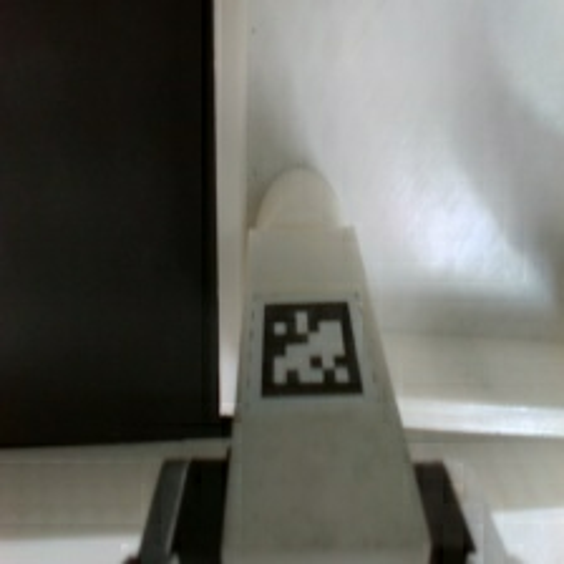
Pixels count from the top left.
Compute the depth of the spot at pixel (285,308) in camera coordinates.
9.0 cm or so.
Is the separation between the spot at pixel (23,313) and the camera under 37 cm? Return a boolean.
True
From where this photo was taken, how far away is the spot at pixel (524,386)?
Around 14.5 cm.
